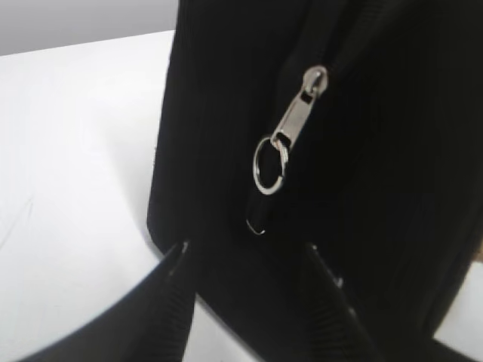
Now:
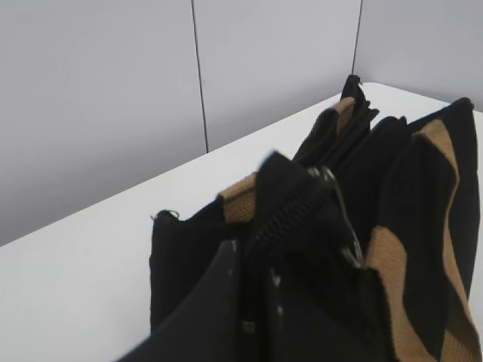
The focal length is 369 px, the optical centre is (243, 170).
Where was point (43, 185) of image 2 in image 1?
[25, 18]
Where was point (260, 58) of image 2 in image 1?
out of view
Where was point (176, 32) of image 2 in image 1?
out of view
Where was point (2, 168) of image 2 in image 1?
out of view
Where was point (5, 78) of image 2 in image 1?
out of view
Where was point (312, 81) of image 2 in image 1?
out of view
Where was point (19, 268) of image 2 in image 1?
out of view
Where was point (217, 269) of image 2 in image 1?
on the gripper
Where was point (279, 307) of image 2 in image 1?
on the gripper
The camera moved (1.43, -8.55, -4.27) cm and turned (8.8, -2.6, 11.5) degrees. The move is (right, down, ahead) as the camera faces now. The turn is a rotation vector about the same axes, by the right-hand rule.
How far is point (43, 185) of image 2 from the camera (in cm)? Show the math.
Same point in image 1: (25, 18)
Lens distortion: small
Without the rotation = (25, 18) rotated by (-8.8, 2.6, -11.5) degrees = (36, 124)
Parallax in y = 124 − 185 = -61 px
Pixels from centre = 124 − 170 = -46 px
Depth = (focal length × move down − pixels from centre × move ahead) / parallax = (369 × (-8.55) − (-46) × (-4.27)) / (-61) = (-3154.95 − 196.42) / (-61) = -3351.37 / (-61) = 54.9 cm
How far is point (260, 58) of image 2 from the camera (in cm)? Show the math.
Same point in image 1: out of view, so can't triangulate
Estimated depth ≈ 75.0 cm
